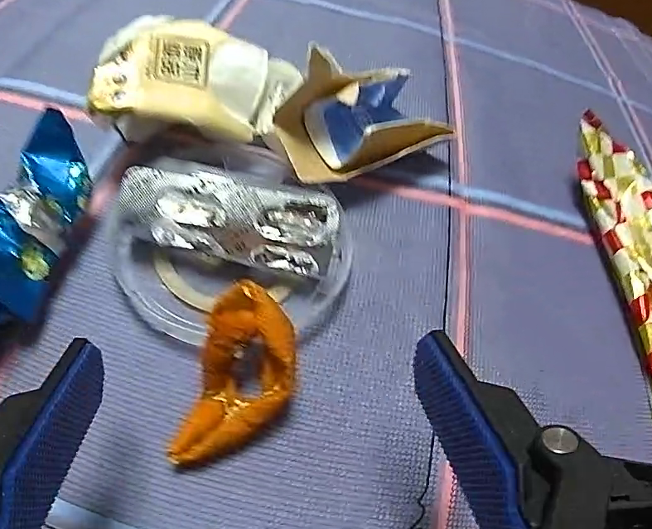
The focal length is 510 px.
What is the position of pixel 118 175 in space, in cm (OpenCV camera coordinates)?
(-8.5, -3.6, 19.5)

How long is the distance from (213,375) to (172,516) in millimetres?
45

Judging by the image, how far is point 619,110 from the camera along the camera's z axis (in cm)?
33.0

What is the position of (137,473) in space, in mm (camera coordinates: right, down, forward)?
(-53, 62, 133)

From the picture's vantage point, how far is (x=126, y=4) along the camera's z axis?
28.2 cm

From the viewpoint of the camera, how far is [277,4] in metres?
0.311

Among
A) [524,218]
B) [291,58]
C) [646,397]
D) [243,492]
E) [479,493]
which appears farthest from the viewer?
[291,58]

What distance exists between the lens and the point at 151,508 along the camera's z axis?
128 mm

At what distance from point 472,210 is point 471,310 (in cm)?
5.5

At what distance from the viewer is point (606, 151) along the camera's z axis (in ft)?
0.774

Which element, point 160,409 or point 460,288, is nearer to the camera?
point 160,409

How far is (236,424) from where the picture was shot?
137mm

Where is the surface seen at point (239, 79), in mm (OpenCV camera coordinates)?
(-35, -76, 198)

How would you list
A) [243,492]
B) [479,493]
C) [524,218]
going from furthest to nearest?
[524,218]
[243,492]
[479,493]

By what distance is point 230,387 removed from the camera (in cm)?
14.9

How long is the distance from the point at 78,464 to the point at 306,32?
270mm

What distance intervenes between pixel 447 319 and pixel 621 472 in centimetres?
11.4

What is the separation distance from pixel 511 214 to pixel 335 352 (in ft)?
0.381

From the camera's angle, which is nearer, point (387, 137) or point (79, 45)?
point (387, 137)

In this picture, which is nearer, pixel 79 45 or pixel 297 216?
pixel 297 216

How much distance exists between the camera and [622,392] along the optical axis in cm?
18.3

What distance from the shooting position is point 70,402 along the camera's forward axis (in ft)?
0.301

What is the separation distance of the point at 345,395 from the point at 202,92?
0.412 ft
